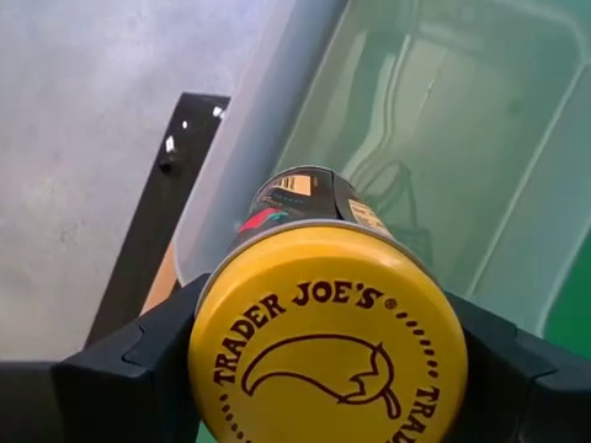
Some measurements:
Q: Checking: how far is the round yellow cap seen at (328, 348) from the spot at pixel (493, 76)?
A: 194 mm
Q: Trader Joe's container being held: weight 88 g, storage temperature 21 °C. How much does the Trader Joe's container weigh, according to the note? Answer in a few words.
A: 88 g
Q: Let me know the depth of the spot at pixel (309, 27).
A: 205 mm
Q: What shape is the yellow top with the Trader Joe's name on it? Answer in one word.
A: Round
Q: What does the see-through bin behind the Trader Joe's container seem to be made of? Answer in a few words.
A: Translucent plastic
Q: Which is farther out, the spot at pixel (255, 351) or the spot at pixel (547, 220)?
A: the spot at pixel (547, 220)
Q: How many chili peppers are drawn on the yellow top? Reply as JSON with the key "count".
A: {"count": 1}
